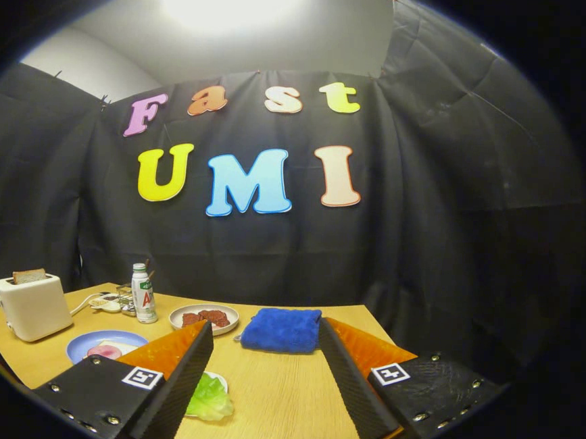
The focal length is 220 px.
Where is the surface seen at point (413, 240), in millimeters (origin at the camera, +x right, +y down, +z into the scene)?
(478, 85, 759)

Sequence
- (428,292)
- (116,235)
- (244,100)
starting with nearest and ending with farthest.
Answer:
(428,292), (116,235), (244,100)

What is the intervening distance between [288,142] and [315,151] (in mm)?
122

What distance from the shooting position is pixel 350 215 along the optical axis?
32.72 inches

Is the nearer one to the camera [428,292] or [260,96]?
[428,292]

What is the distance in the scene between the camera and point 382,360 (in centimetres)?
7.8

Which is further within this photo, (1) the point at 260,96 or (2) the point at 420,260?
(1) the point at 260,96

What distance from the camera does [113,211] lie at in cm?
79.8

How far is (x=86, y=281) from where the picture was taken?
73.4cm

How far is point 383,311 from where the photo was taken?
793 millimetres

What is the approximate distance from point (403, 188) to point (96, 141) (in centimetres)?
166.0

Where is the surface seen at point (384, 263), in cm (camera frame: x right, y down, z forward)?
(37.8, 19.5, 81.0)

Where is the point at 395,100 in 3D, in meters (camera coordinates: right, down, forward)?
(0.534, -0.675, 0.829)

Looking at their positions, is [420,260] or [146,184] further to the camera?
[146,184]

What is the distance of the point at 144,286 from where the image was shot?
18.22 inches

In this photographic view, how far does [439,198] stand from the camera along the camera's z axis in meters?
0.67

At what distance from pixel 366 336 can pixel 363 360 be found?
28 millimetres

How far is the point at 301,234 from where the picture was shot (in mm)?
819

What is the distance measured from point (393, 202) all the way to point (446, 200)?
23.3 cm

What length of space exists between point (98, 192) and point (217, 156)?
2.306 feet

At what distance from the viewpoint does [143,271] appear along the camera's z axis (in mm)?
480

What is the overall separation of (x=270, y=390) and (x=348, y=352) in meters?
0.30

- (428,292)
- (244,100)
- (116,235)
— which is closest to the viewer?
(428,292)
